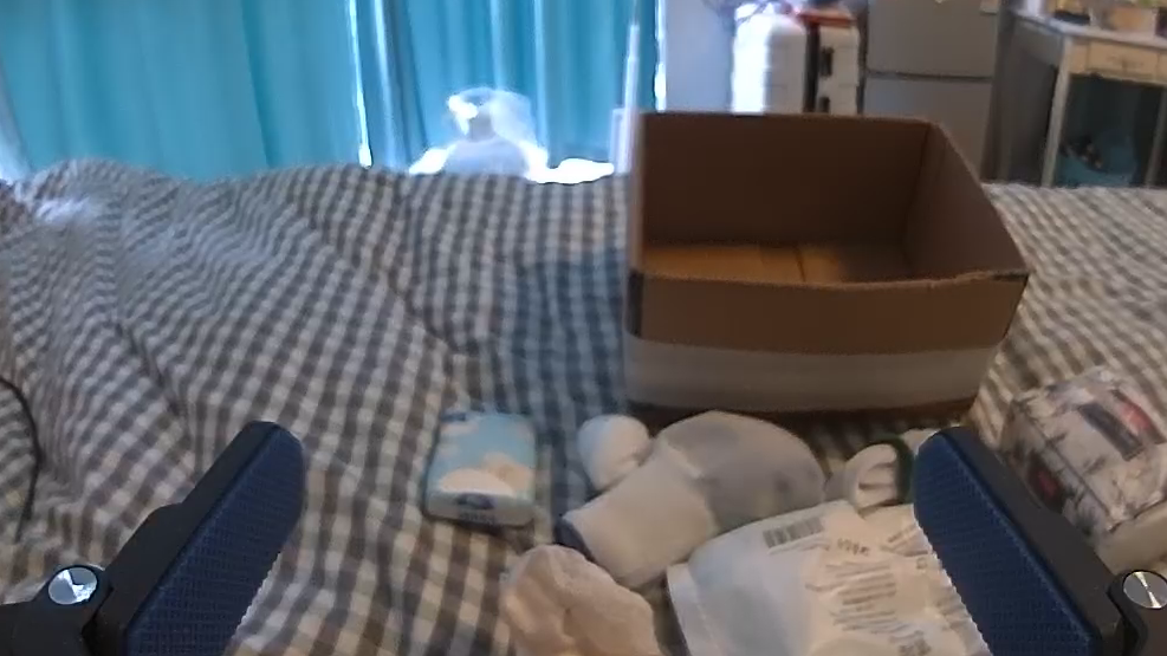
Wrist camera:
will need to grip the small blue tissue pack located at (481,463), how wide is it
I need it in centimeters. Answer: 5.6 cm
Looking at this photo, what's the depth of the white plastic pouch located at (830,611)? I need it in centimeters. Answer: 24.5 cm
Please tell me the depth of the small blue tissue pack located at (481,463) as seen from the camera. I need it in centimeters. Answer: 35.2 cm
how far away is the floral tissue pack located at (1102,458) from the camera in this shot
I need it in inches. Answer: 11.9 in
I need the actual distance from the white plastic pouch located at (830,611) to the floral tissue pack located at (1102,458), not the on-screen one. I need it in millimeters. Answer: 184 mm
